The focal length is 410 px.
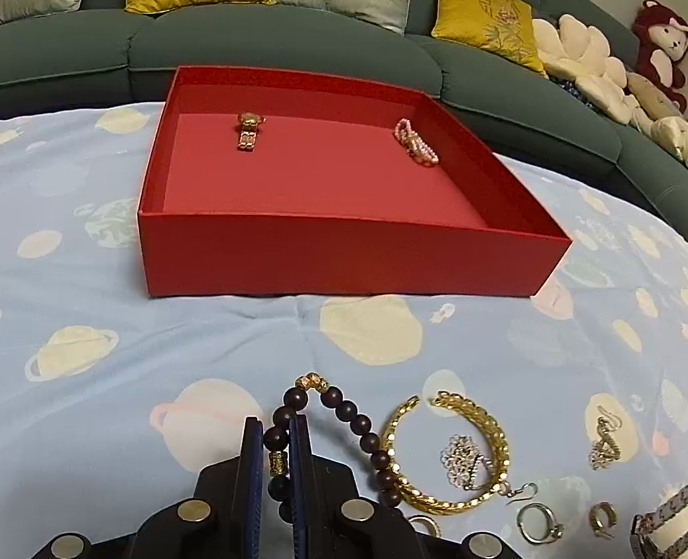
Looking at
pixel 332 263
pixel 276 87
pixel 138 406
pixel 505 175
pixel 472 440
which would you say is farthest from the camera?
pixel 276 87

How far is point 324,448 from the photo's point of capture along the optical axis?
15.2 cm

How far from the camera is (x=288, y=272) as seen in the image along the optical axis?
0.193 m

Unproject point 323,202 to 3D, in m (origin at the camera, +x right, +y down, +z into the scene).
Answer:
(-0.013, -0.052, 0.276)

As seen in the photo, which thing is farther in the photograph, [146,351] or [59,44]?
[59,44]

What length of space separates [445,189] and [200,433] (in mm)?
276

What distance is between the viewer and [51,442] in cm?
11.9

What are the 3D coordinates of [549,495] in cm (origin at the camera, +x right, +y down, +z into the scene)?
(10.3, 9.7, 15.9)

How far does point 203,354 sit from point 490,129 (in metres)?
0.991

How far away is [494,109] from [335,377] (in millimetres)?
965

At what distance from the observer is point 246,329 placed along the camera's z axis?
0.184 metres

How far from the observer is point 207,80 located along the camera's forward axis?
32.4 centimetres

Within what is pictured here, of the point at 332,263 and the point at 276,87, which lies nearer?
the point at 332,263

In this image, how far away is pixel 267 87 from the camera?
346 mm

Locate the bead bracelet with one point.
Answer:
[347,412]

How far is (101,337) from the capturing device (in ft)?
0.525

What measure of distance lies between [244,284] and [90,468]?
0.108 m

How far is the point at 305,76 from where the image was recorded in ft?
1.141
